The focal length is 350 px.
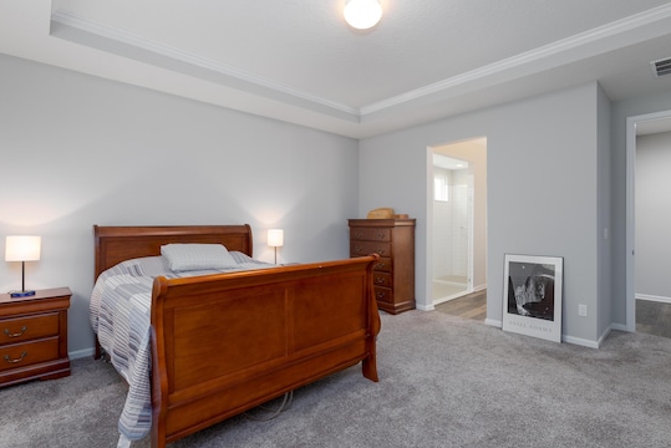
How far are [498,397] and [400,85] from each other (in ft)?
10.0

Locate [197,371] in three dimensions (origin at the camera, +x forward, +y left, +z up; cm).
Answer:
(172, 66, -71)

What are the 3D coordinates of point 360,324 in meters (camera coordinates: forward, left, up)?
(2.58, -0.19, -0.74)

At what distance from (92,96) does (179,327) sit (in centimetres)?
265

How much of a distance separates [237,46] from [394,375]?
296 cm

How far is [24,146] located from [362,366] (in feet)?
10.6

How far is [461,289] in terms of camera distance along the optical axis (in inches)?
240

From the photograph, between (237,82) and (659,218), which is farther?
(659,218)

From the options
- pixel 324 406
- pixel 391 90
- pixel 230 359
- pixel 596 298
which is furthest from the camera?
pixel 391 90

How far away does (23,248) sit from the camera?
8.67ft

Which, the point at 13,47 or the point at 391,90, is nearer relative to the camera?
the point at 13,47

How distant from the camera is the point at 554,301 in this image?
11.1 feet

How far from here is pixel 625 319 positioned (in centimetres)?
365

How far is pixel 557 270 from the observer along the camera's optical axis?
341cm

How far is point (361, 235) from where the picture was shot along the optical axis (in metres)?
4.92

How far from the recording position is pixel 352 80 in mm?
3676

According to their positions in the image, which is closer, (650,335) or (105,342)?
(105,342)

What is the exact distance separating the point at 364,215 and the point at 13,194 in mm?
3939

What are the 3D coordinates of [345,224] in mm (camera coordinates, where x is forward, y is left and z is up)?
(5310, -157, -11)

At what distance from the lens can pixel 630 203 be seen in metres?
3.61

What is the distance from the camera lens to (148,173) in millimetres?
3524

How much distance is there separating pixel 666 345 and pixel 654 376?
93 centimetres

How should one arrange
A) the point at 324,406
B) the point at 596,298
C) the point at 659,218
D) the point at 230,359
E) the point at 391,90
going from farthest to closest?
the point at 659,218
the point at 391,90
the point at 596,298
the point at 324,406
the point at 230,359
